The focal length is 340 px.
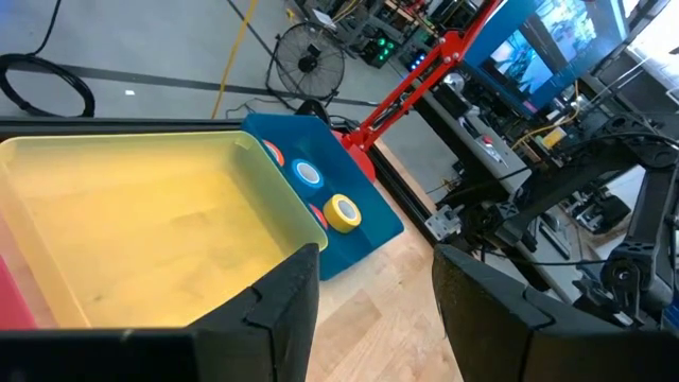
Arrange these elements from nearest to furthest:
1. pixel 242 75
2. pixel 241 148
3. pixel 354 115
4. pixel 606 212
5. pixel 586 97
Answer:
pixel 241 148
pixel 242 75
pixel 354 115
pixel 586 97
pixel 606 212

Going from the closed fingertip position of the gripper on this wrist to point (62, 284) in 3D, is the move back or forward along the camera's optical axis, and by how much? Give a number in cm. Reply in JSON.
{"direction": "forward", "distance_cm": 10.8}

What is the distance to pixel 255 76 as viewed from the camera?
8.648ft

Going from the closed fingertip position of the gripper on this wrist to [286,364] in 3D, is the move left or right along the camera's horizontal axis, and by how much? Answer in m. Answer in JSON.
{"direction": "left", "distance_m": 0.021}

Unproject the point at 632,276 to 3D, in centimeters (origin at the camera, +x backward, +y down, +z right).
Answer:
(-44.5, 10.7, 38.0)

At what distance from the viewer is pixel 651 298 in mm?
441

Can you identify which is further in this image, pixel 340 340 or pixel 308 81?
pixel 308 81

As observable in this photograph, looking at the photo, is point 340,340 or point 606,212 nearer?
point 340,340

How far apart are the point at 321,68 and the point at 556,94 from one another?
1704 mm

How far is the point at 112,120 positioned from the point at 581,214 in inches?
216.30

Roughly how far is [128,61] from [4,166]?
1.959 meters

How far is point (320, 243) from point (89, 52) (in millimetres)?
1907

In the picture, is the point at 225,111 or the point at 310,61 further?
the point at 310,61

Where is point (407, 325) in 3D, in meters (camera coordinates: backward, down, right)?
(-0.519, 0.198, 0.099)

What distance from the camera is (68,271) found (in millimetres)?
279

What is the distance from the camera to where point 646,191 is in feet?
1.598

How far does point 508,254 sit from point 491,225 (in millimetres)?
331

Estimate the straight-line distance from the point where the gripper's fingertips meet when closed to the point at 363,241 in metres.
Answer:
0.477

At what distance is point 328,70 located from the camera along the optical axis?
261.1 cm

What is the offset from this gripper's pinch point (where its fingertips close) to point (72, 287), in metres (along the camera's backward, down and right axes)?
(-0.164, 0.056, -0.227)

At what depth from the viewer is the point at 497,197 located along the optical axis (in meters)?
0.919

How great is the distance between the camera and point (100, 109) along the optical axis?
1.491 m

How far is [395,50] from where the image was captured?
4.761 meters

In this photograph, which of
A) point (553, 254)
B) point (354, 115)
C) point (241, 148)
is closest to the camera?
point (241, 148)

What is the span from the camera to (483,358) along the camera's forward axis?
0.246 feet

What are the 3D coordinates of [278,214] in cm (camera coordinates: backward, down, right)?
(-45.0, 2.7, -8.3)

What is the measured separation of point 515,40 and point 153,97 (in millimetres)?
1668
